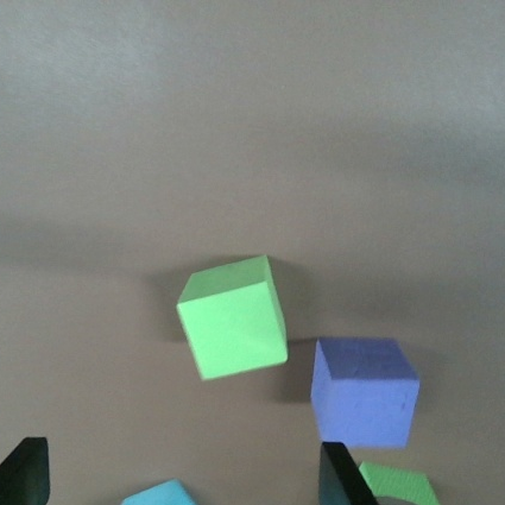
Q: The purple block seen at (365, 389): how far in front of the fingers, along the direction the hand points?
A: 15.8 cm
Q: image from the wrist: is it up or down to get on the green block seen at (229, 311)
A: up
Q: In this wrist-cam shot, is the green block seen at (229, 311) on the left or the right side of the fingers?
A: right
Q: What's the along-axis gap between the gripper tips and the green block seen at (229, 311)?
A: 14.6 cm
